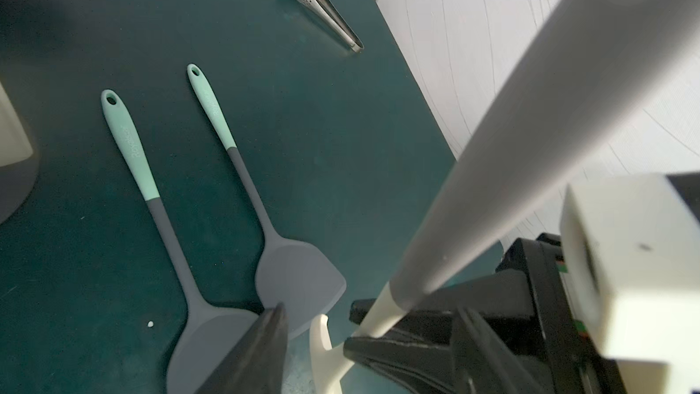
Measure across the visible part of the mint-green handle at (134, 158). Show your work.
Real size ≈ 11.5 cm
Edge pixels: (107, 89), (150, 200)
Size in the image = sqrt((150 - 107)^2 + (200 - 89)^2) = 119 px
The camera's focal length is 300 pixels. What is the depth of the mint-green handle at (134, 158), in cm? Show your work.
Distance = focal length * real size / size in the image = 300 * 11.5 / 119 = 29.0 cm
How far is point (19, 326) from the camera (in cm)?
21.2
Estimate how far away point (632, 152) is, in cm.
53.7
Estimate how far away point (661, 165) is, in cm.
51.7
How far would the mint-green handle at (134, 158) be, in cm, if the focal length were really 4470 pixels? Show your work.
Distance = focal length * real size / size in the image = 4470 * 11.5 / 119 = 432.0 cm
